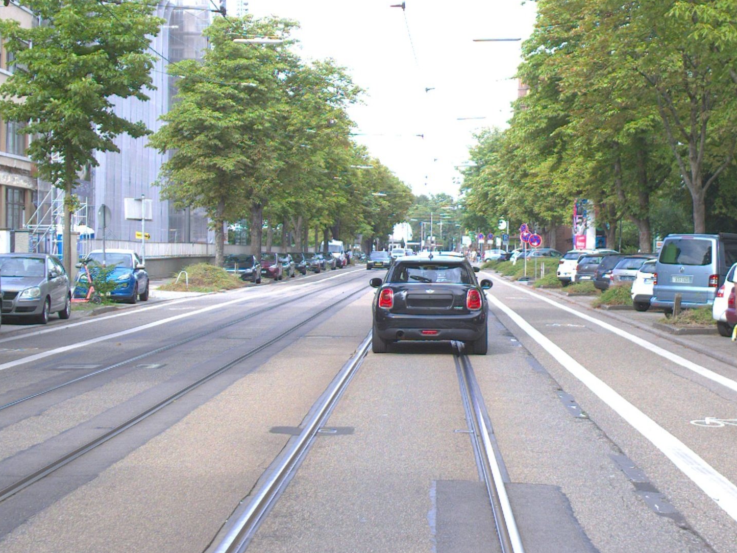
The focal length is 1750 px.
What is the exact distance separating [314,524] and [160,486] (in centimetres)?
182

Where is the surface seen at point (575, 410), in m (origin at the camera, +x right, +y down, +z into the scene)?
(2.01, 1.29, 16.88)

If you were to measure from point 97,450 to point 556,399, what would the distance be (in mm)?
6184

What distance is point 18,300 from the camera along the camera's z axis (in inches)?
1393

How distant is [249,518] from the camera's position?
9961mm

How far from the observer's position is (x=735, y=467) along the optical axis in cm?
1282

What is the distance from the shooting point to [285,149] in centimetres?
7438

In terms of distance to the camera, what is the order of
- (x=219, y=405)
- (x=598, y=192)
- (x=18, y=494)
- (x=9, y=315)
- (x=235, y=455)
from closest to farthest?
(x=18, y=494) → (x=235, y=455) → (x=219, y=405) → (x=9, y=315) → (x=598, y=192)

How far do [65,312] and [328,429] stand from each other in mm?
22570

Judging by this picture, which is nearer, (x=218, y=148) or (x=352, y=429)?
(x=352, y=429)

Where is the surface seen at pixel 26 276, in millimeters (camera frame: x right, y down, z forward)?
(-6951, 1, 35689)

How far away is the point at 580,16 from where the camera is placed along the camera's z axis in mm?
50872

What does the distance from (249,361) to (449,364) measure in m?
2.77

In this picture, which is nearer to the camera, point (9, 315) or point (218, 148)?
point (9, 315)

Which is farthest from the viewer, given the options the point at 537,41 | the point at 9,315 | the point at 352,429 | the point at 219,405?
the point at 537,41

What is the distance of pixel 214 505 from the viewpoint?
1034 cm

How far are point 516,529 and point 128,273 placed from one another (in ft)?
128

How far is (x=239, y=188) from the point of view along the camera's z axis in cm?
7409

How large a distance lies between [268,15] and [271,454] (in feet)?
208

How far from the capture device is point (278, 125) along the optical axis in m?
75.8

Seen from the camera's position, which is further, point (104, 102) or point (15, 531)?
point (104, 102)

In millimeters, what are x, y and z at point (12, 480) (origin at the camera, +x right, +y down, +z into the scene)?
(-2356, 1342, 11612)

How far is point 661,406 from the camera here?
1774 centimetres
